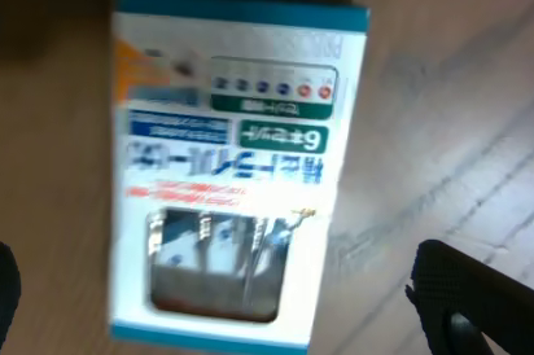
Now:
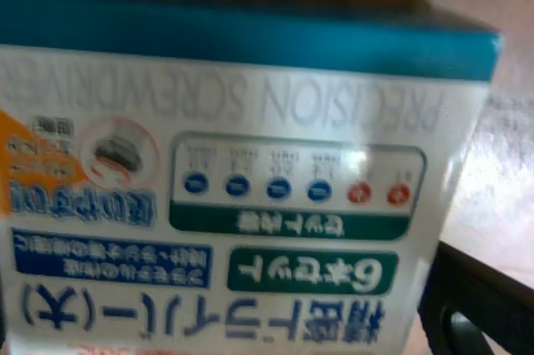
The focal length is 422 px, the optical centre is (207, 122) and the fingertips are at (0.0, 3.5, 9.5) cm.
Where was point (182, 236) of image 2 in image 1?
[214, 113]
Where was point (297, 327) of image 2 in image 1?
[275, 171]
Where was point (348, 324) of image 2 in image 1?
[303, 171]
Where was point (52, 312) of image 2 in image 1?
[142, 158]
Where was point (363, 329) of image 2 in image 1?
[312, 175]
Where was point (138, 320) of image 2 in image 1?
[189, 164]
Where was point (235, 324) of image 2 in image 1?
[242, 168]
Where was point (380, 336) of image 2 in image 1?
[322, 180]
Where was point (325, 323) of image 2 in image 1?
[291, 169]
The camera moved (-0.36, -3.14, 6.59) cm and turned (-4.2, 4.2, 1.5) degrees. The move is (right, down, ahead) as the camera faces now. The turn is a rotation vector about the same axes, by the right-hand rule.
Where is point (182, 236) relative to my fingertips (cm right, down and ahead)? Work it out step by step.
Same point in image 1: (214, 113)
Lens distortion: small
With the camera's turn undone = (214, 113) rotated by (4.2, -4.2, -1.5) degrees = (182, 82)
Disparity in y = 82 - 236 = -154 px
Pixels from centre = 82 - 122 = -40 px
Depth = (focal length * move down - pixels from centre * move ahead) / disparity = (422 * (-3.14) - (-40) * 6.59) / (-154) = (-1325.08 - (-263.6)) / (-154) = -1061.48 / (-154) = 6.9 cm
Right of the camera = (x - centre x) * depth / focal length = (182 - 207) * 6.9 / 422 = -0.4 cm
Down from the camera = (y - centre y) * depth / focal length = (236 - 122) * 6.9 / 422 = 1.9 cm
From the fingertips = (right, down, depth) - fingertips = (-0.4, 1.9, 6.9) - (0.0, 3.5, 9.5) = (-0.4, -1.6, -2.6) cm
Would closing now pinch that exact spot? no
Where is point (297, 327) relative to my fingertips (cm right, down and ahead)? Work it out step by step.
Same point in image 1: (275, 171)
Lens distortion: small
With the camera's turn undone = (275, 171) rotated by (4.2, -4.2, -1.5) degrees = (244, 138)
Disparity in y = 138 - 327 = -189 px
Pixels from centre = 138 - 122 = 16 px
Depth = (focal length * move down - pixels from centre * move ahead) / disparity = (422 * (-3.14) - 16 * 6.59) / (-189) = (-1325.08 - 105.44) / (-189) = -1430.52 / (-189) = 7.6 cm
Right of the camera = (x - centre x) * depth / focal length = (297 - 207) * 7.6 / 422 = 1.6 cm
Down from the camera = (y - centre y) * depth / focal length = (327 - 122) * 7.6 / 422 = 3.7 cm
From the fingertips = (right, down, depth) - fingertips = (1.6, 3.7, 7.6) - (0.0, 3.5, 9.5) = (1.6, 0.2, -1.9) cm
Would closing now pinch that exact spot? yes
